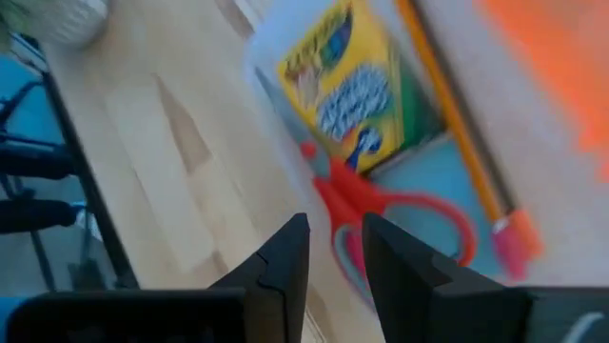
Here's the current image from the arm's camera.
Prompt: The spot at pixel x=415, y=210 or the spot at pixel x=206, y=51, farther from camera?
Response: the spot at pixel x=206, y=51

Prompt: ok so the spot at pixel x=581, y=69 and the spot at pixel x=206, y=78, which one is further away from the camera in this shot
Response: the spot at pixel x=206, y=78

Prompt: Find the real distance, not the image one, between the spot at pixel x=533, y=176 and the spot at pixel x=415, y=210.
Response: 0.068 meters

Prompt: camera to the spot at pixel x=352, y=266 distance pls
Response: 0.207 meters

Prompt: How far from the camera would you say the spot at pixel x=533, y=176 is?
Response: 0.176 meters

Prompt: distance camera the spot at pixel x=584, y=276
Response: 0.166 meters

Prompt: Give the 3D distance separating the spot at pixel x=206, y=51 and the spot at pixel x=581, y=69.
Response: 0.271 meters

